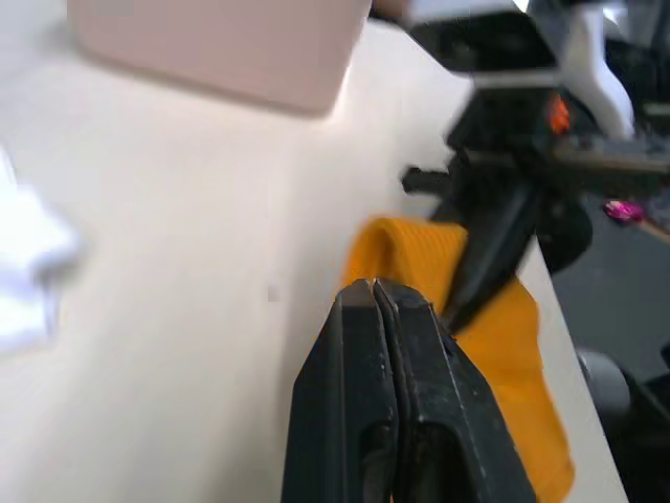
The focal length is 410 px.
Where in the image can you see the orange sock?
[503,347]

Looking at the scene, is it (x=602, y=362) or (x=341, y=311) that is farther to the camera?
(x=602, y=362)

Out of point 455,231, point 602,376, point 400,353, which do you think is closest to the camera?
point 400,353

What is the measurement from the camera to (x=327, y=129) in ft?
1.157

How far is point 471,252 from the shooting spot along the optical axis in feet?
0.455

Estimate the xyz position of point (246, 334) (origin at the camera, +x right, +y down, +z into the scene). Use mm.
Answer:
(-43, 39, 191)

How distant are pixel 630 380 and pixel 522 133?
31.6 cm

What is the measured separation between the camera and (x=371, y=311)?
0.075 meters

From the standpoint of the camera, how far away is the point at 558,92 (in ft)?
0.524

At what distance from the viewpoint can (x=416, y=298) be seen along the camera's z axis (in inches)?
3.02

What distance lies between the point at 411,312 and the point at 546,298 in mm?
206

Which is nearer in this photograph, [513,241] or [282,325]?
[513,241]

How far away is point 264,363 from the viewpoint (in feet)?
0.600

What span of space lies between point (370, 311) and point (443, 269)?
0.192ft

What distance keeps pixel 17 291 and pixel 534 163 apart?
0.697ft

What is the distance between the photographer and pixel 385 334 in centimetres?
7.0

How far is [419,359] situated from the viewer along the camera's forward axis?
6.4 centimetres

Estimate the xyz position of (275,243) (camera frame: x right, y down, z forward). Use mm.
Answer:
(-36, -4, 237)
